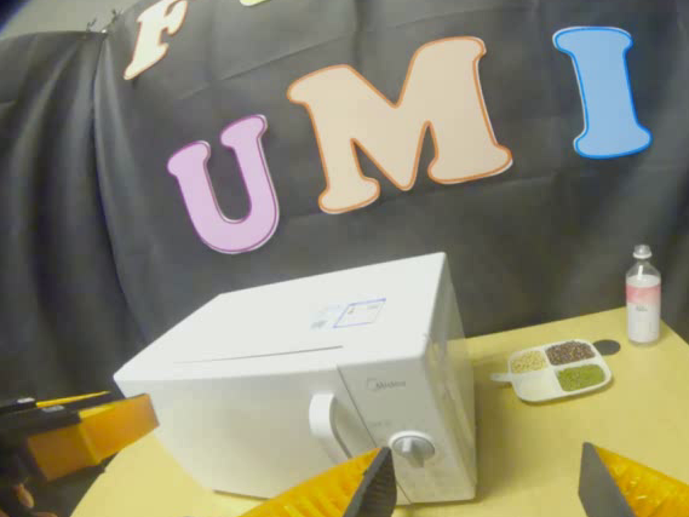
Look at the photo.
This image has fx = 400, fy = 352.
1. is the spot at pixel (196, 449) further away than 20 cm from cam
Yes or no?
yes
